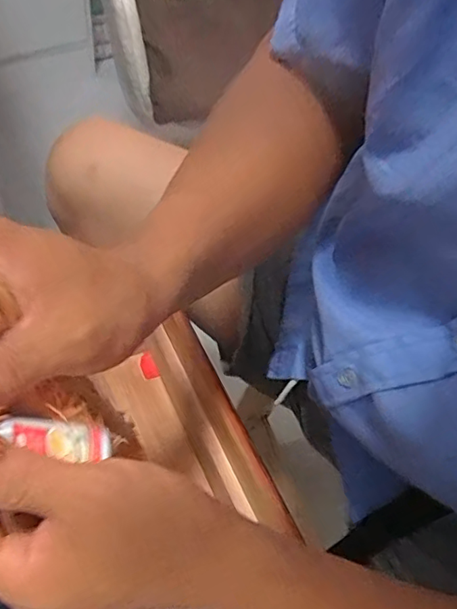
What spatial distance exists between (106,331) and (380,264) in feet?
0.662

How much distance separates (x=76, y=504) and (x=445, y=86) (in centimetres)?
23.9

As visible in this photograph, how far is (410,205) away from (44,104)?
1646 millimetres

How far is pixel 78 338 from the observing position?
208 mm

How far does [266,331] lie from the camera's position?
0.557 m

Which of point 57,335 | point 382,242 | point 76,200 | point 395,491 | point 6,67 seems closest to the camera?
point 57,335

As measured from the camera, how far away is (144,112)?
0.902 meters

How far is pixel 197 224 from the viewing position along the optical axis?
0.995ft

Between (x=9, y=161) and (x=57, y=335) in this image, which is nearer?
(x=57, y=335)

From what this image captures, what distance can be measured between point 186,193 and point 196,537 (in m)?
0.195

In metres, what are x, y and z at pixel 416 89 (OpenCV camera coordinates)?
(0.078, -0.089, 0.284)

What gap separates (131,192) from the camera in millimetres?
581

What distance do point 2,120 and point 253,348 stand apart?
54.96 inches

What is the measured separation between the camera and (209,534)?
0.614 feet

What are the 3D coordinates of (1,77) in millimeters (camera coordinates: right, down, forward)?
(-668, -627, 1590)

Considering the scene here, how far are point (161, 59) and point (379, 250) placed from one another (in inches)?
27.02

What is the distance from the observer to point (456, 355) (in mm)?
309

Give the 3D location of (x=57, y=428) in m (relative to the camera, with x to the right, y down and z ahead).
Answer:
(-0.074, 0.054, 0.211)

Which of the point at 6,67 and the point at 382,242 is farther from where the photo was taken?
the point at 6,67

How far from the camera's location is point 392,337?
345mm

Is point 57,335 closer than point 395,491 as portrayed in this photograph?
Yes

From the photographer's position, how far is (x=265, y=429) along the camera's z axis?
838 mm

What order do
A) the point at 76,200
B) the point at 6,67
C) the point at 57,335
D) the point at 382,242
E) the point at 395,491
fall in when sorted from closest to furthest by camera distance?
1. the point at 57,335
2. the point at 382,242
3. the point at 395,491
4. the point at 76,200
5. the point at 6,67
